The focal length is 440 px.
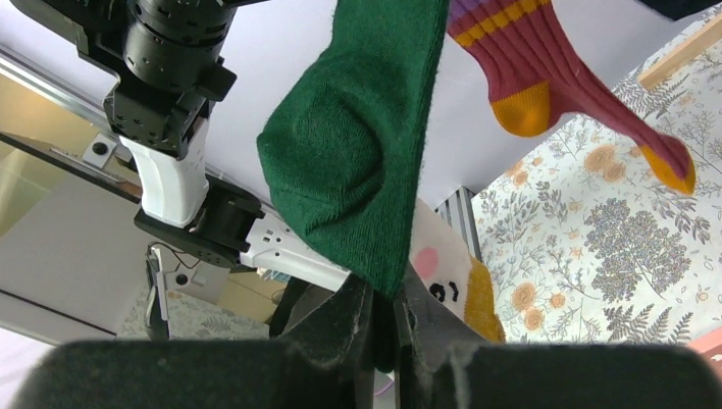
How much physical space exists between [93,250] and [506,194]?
2.181m

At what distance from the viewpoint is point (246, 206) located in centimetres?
55.8

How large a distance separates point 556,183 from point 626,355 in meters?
0.669

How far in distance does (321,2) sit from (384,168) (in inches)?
24.49

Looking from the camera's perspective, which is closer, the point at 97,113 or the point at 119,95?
the point at 119,95

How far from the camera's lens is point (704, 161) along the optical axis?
46.2 cm

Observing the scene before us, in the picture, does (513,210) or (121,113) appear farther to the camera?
(513,210)

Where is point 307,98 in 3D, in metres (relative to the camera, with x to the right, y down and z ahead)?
(-0.014, -0.028, 0.118)

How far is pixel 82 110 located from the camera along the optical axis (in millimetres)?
783

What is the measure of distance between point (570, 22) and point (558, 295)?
40.9 centimetres

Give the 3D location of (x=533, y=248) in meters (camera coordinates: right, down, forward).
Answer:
(0.246, 0.062, 0.610)

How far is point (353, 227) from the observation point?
108 millimetres

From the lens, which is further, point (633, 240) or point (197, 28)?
point (633, 240)

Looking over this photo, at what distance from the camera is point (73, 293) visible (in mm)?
2123

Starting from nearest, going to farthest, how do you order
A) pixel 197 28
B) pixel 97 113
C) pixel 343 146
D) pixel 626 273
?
pixel 343 146, pixel 197 28, pixel 626 273, pixel 97 113

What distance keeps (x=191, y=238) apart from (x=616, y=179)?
53.9cm

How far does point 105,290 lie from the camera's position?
2208mm

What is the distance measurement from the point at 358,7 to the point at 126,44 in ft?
0.765

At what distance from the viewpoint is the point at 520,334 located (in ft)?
1.805

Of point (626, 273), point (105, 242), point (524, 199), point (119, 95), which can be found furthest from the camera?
point (105, 242)

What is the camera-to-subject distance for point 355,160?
0.110 metres

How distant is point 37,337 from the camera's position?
198.0 centimetres

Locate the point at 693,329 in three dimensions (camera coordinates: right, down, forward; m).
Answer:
(0.309, 0.117, 0.386)
